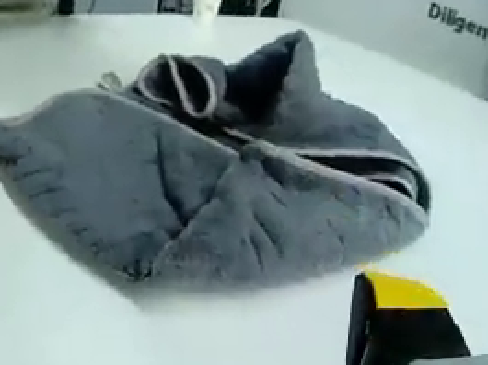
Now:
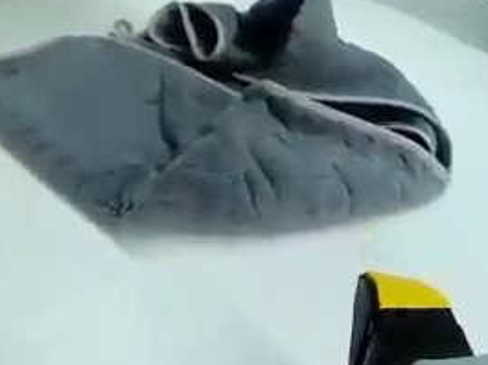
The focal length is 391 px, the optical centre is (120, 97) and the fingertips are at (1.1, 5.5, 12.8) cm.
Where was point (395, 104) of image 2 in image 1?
[378, 155]
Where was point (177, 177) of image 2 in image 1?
[192, 245]
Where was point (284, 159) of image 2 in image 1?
[285, 220]
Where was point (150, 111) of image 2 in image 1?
[150, 171]
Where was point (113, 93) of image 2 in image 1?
[114, 155]
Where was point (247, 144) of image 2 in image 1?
[251, 209]
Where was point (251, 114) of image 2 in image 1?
[249, 175]
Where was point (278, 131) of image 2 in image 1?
[274, 190]
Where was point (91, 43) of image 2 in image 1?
[88, 100]
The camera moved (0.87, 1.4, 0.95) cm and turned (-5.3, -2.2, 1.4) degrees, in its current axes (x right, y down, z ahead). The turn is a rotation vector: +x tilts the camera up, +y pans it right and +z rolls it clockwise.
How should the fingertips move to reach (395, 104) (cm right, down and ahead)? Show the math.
In image 1: (378, 155)
Lens distortion: too large to triangulate
Depth by eye ≈ 23.1 cm
Right of the camera ≈ 19.8 cm
Down from the camera ≈ 0.4 cm
Offset = (right, down, depth) - fingertips = (19.8, 0.4, 23.1) - (1.1, 5.5, 12.8) = (18.7, -5.1, 10.3) cm
Would the fingertips close on that exact spot? no
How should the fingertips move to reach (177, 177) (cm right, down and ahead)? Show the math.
In image 1: (192, 245)
Lens distortion: too large to triangulate
Depth by eye ≈ 18.0 cm
Right of the camera = (x - centre x) * depth / focal length = (177 - 120) * 18.0 / 391 = 2.6 cm
Down from the camera = (y - centre y) * depth / focal length = (177 - 97) * 18.0 / 391 = 3.7 cm
Offset = (right, down, depth) - fingertips = (2.6, 3.7, 18.0) - (1.1, 5.5, 12.8) = (1.5, -1.8, 5.2) cm
Would the fingertips close on that exact spot? no
